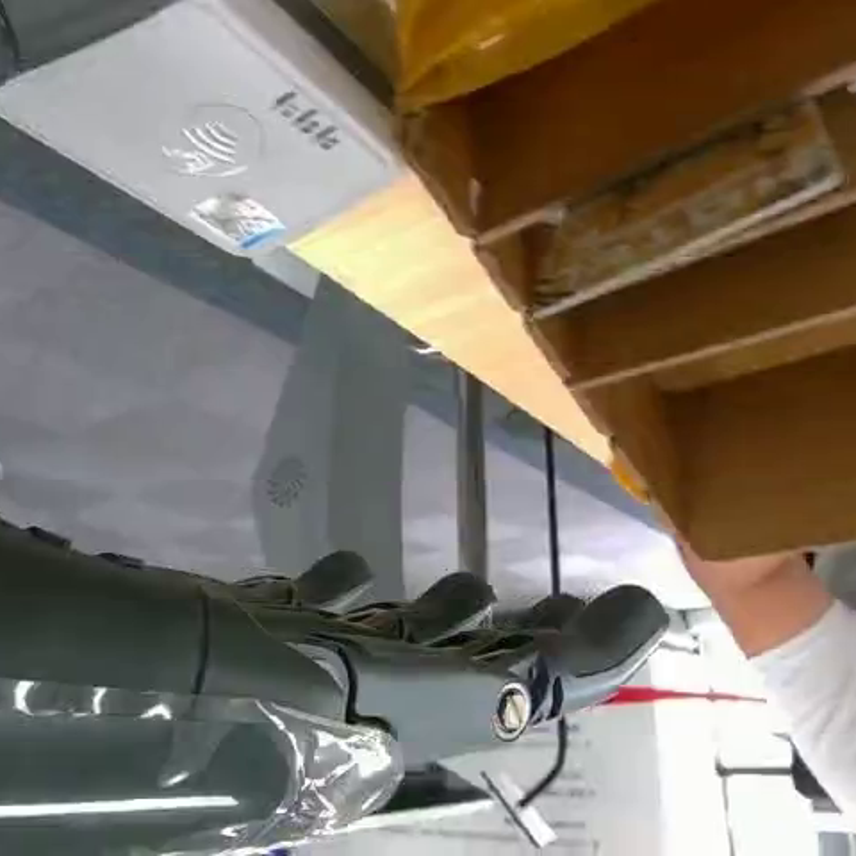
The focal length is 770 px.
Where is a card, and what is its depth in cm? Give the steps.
Location: (685, 177)
Edges: (537, 273), (832, 141)
Span in pixels = sqrt((832 - 537)^2 + (273 - 141)^2) = 323 px
Actual span: about 6.9 cm
Depth = focal length * actual span / span in pixels = 770 * 6.9 / 323 = 16.4 cm
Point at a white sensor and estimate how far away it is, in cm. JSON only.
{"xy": [195, 125], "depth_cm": 21.0}
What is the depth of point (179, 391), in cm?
221.0
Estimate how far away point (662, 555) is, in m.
4.152
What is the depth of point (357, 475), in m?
1.348
